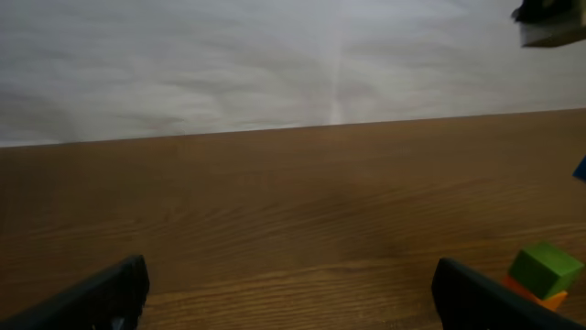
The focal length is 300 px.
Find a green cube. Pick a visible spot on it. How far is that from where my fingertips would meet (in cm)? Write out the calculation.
Where the fingertips would meet: at (287, 275), depth: about 9.7 cm
Green cube: at (546, 269), depth: about 20.8 cm
Ahead = object depth - fingertip depth = 20.8 - 9.7 = 11.1 cm
Right of the fingertips: about 18.3 cm
Down from the fingertips: about 3.7 cm
Straight-line distance = sqrt(ahead^2 + right^2 + down^2) = sqrt(11.1^2 + 18.3^2 + 3.7^2) = 21.7 cm
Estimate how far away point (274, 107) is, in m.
0.634
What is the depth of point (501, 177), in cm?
49.7
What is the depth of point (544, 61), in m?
0.712
